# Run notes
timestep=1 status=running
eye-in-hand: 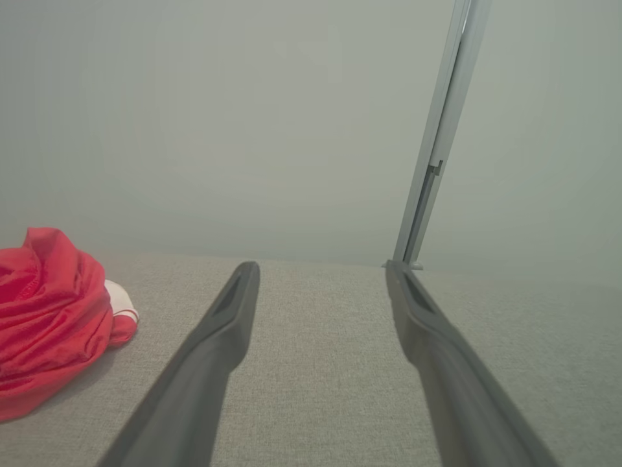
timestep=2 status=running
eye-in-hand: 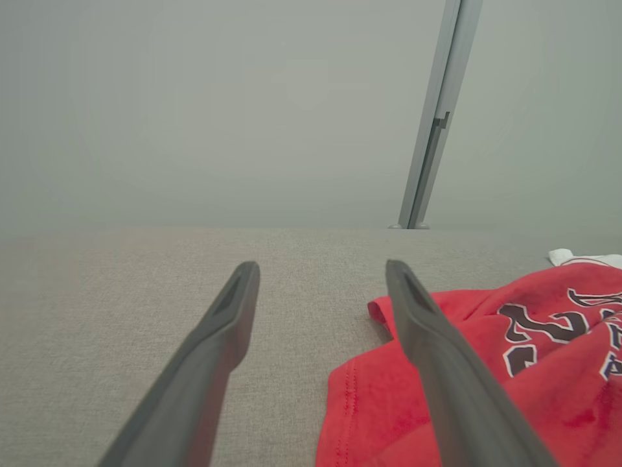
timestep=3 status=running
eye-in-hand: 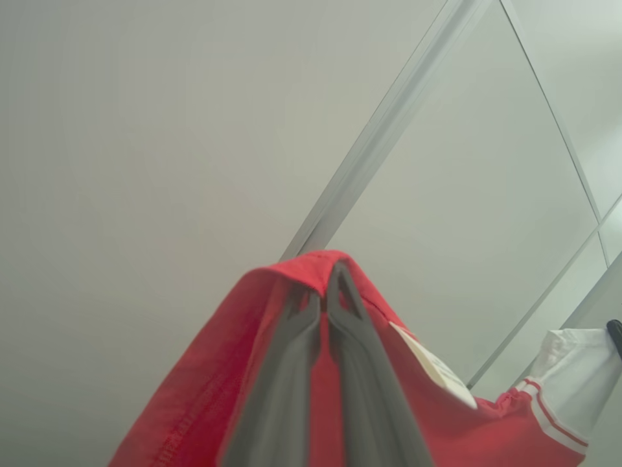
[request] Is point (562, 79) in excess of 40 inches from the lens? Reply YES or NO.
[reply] NO
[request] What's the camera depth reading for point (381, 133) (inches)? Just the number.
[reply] 21.3
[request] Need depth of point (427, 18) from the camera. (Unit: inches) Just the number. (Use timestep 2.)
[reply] 22.4
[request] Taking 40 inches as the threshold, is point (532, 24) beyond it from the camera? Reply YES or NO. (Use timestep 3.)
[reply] NO
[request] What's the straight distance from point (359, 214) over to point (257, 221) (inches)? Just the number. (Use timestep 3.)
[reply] 7.9
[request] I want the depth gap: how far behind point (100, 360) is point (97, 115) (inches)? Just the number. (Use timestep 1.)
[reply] 13.3
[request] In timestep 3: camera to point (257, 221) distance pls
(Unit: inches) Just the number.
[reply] 20.5
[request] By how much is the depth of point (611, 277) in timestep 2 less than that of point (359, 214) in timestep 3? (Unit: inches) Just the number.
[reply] 12.6
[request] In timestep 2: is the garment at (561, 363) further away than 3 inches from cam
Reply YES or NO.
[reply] YES
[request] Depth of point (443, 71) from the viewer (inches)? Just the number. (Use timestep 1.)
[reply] 25.1
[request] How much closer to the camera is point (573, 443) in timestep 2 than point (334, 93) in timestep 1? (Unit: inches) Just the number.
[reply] 18.0
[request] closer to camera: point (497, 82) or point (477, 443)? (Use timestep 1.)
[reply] point (477, 443)
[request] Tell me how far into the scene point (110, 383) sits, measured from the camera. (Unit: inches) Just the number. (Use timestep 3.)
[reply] 21.7
